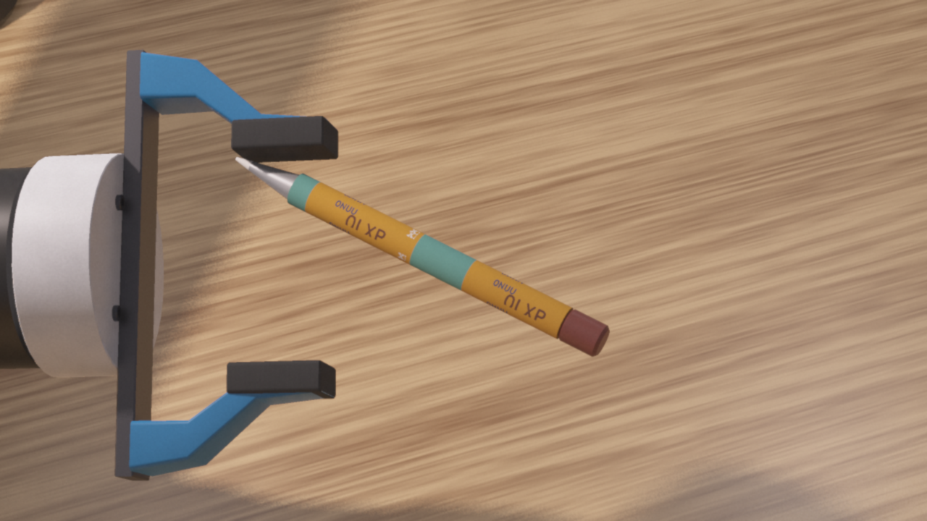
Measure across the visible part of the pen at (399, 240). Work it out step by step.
True size ≈ 12.8 cm
Edge pixels: (235, 159), (604, 343)
Size in the image = √((604 − 235)² + (343 − 159)²) = 412 px
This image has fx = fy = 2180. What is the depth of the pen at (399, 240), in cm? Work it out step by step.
Distance = focal length × true size ÷ size in the image = 2180 × 12.8 ÷ 412 = 67.7 cm
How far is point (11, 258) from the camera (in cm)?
64.4
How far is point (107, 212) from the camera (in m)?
0.651
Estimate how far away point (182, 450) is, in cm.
64.4
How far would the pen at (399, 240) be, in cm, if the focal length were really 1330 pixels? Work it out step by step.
Distance = focal length × true size ÷ size in the image = 1330 × 12.8 ÷ 412 = 41.3 cm
